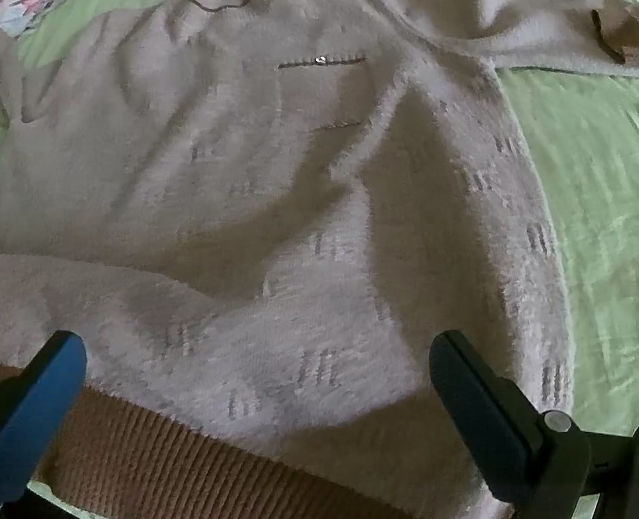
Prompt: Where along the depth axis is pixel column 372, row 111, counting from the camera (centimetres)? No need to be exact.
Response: 27 cm

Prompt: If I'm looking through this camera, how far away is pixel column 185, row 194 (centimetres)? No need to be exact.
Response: 27 cm

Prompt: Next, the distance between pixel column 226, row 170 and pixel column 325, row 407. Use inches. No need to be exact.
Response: 7 in

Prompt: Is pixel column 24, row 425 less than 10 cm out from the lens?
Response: Yep

